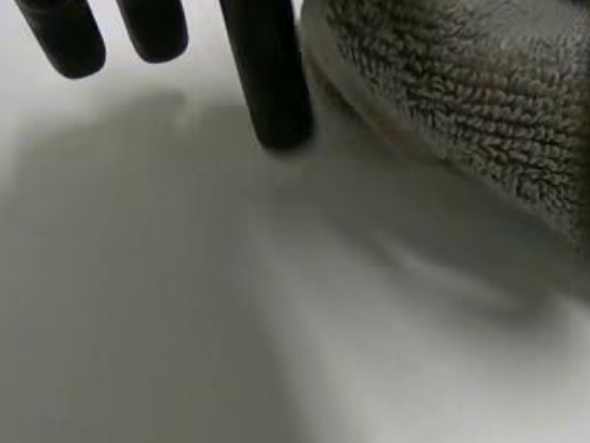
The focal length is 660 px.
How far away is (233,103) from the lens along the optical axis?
251 mm

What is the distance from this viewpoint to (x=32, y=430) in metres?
0.185

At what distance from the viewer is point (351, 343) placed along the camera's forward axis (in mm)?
193

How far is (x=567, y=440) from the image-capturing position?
0.565 feet

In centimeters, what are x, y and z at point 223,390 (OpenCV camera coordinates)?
(-2.0, 4.8, 18.8)

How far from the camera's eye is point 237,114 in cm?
24.8

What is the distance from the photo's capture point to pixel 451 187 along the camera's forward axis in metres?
0.223

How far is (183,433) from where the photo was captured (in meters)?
0.181

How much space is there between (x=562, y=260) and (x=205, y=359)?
115mm

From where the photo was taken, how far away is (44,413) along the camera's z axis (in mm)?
188

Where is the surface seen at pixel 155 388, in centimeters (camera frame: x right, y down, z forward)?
(-3.9, 4.8, 19.0)

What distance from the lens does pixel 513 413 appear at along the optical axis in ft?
0.582

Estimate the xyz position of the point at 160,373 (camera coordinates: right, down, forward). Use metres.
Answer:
(-0.038, 0.044, 0.192)
